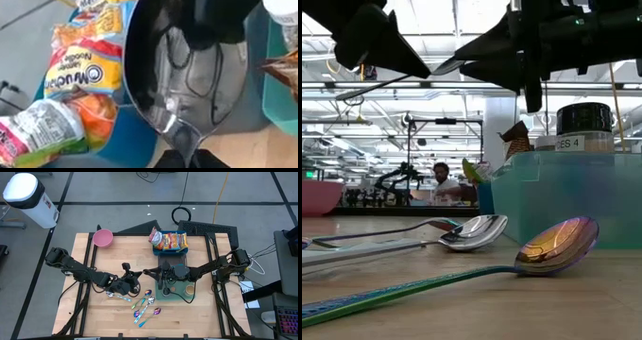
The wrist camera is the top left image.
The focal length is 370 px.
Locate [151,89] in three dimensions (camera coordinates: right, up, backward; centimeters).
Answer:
(0.1, -0.2, -11.1)

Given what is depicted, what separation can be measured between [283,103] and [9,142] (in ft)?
0.882

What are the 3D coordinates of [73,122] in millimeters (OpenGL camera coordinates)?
(-80, -41, -390)

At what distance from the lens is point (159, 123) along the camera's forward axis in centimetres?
10.9

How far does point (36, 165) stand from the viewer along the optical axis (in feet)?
1.151

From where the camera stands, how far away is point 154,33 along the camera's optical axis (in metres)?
0.113

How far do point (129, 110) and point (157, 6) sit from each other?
0.244 meters

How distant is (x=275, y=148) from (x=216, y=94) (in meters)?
0.212

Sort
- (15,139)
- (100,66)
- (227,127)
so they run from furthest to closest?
(100,66) > (15,139) > (227,127)

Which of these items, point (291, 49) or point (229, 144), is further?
point (229, 144)

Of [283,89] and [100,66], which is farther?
[100,66]

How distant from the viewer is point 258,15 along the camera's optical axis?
0.290m

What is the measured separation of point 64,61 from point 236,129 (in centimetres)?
21.4

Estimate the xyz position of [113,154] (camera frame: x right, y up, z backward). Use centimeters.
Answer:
(-3.5, -6.9, -35.4)

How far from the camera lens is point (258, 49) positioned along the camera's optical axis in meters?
0.282

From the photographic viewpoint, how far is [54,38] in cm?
47.3

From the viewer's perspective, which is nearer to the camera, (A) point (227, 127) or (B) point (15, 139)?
(A) point (227, 127)

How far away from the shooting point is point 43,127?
14.50 inches

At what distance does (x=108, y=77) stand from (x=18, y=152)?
0.121 metres

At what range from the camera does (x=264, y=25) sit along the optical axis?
290 millimetres

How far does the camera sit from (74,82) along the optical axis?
419mm

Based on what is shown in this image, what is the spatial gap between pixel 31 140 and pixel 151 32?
273mm

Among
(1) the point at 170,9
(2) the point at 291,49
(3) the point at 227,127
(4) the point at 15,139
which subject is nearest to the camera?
(1) the point at 170,9
